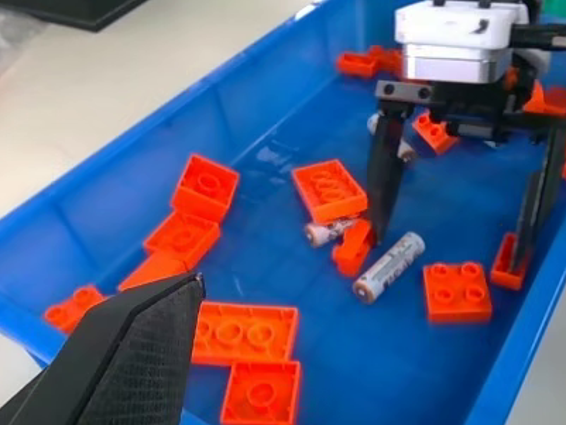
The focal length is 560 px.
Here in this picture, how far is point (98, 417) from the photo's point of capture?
64 millimetres

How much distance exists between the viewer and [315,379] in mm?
237

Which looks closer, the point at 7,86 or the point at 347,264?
the point at 347,264

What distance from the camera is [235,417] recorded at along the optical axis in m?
0.218

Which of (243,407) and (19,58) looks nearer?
(243,407)

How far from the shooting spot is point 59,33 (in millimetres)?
542

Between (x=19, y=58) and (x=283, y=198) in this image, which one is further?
(x=19, y=58)

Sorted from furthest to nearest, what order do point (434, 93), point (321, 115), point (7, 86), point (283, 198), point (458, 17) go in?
point (7, 86) > point (321, 115) > point (283, 198) > point (434, 93) > point (458, 17)

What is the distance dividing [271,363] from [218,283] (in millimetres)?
66

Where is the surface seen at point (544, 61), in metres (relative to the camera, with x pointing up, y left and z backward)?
(0.075, -0.128, -0.267)

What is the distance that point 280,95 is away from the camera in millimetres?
377

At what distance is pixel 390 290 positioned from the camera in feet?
0.879

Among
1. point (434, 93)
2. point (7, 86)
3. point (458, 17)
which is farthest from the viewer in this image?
point (7, 86)

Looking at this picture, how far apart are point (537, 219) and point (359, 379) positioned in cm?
11.0

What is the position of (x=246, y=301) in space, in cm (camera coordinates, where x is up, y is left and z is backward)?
(-4.4, 1.8, -27.3)

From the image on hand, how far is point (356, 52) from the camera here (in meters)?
0.434

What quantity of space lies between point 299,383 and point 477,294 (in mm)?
91

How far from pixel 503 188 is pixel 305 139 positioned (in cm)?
12.9

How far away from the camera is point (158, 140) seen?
11.90 inches

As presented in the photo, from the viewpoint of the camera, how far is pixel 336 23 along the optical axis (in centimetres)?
40.9

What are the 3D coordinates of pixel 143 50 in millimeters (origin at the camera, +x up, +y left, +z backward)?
(139, 119, -503)

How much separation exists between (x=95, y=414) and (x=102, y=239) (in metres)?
0.236
